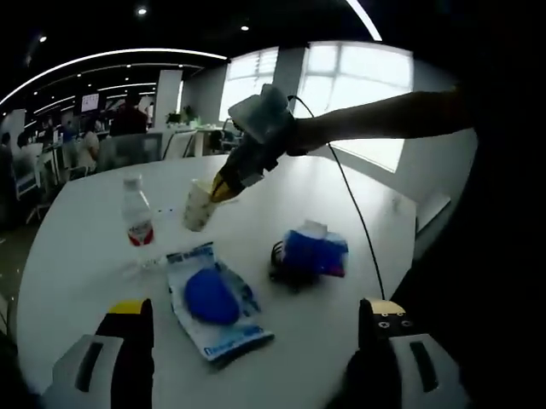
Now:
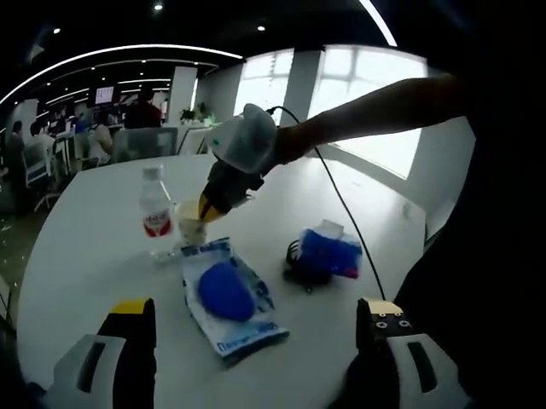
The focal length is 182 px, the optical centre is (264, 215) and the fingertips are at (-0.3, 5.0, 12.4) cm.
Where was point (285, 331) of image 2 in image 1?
[270, 334]
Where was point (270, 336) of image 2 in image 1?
[255, 339]
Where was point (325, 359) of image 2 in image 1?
[313, 360]
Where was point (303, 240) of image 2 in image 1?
[286, 242]
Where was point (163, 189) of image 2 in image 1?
[143, 199]
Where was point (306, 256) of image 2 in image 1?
[291, 258]
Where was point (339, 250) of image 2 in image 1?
[324, 250]
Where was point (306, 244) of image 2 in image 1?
[290, 245]
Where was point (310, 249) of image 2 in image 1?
[294, 250]
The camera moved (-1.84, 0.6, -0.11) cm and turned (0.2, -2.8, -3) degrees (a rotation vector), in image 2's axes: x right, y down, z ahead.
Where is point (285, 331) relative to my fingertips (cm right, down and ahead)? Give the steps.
Same point in image 1: (270, 334)
Lens distortion: too large to triangulate
Depth by eye ≈ 21.7 cm
Right of the camera ≈ 3.0 cm
Down from the camera ≈ 16.4 cm
From the fingertips = (right, down, depth) - fingertips = (3.0, 16.4, 21.7) - (-0.3, 5.0, 12.4) = (3.3, 11.4, 9.3) cm
Between the fingers? no
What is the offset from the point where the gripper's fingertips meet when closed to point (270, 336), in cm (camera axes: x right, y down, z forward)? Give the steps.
Same point in image 1: (255, 339)
Lens distortion: too large to triangulate
Depth by eye ≈ 20.7 cm
Right of the camera ≈ 0.8 cm
Down from the camera ≈ 16.4 cm
From the fingertips = (right, down, depth) - fingertips = (0.8, 16.4, 20.7) - (-0.3, 5.0, 12.4) = (1.1, 11.4, 8.3) cm
Between the fingers? no
